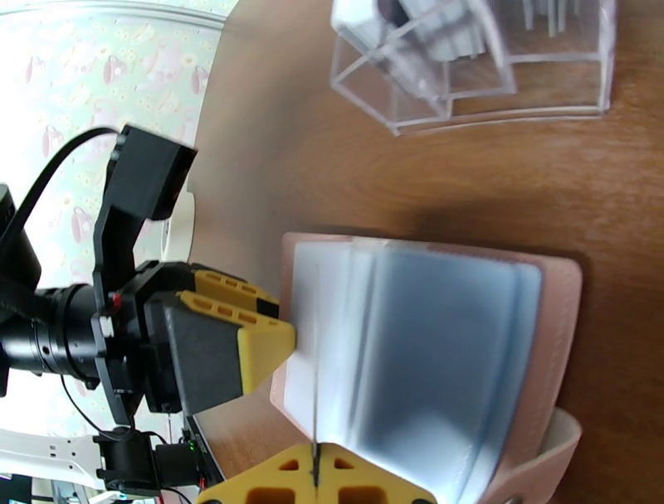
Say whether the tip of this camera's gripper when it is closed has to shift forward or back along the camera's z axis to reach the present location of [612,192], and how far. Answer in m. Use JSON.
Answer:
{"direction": "back", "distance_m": 0.022}

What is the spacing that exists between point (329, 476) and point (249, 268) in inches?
9.03

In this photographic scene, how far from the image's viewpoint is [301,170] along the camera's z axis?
0.707 feet

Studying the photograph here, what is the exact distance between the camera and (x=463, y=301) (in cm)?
10.3

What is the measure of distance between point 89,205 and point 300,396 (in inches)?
23.39

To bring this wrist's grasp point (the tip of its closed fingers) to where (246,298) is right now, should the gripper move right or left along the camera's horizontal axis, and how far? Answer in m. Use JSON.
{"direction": "left", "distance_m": 0.050}

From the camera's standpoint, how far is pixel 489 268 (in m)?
0.096

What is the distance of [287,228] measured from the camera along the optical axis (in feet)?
0.749

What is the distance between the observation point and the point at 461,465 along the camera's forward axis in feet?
0.313

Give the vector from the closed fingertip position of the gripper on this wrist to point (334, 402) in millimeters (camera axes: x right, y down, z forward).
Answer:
(1, 12, 68)

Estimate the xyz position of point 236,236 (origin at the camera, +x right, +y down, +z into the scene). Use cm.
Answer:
(-8.4, -3.4, 31.5)

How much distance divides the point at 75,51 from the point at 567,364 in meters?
0.809

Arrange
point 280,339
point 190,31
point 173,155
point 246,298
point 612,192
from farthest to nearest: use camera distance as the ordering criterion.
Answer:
1. point 190,31
2. point 246,298
3. point 280,339
4. point 173,155
5. point 612,192

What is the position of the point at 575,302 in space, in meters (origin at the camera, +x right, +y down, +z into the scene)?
(0.066, 0.008, 0.075)

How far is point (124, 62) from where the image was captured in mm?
492

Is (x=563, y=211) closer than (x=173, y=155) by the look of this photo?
Yes

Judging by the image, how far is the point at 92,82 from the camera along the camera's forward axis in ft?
1.538

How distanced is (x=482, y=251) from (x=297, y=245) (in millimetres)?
110

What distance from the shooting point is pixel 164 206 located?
162 millimetres

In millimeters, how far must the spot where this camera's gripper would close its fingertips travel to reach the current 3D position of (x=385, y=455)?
49

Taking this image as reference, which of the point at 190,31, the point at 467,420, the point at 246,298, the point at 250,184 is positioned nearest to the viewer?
the point at 467,420

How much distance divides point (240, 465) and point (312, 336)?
0.213 metres

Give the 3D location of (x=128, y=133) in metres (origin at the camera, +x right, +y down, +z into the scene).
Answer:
(-0.099, -0.069, 0.140)

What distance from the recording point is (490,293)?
9.6 centimetres

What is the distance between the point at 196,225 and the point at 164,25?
46.4 cm

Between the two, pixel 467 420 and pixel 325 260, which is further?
pixel 325 260
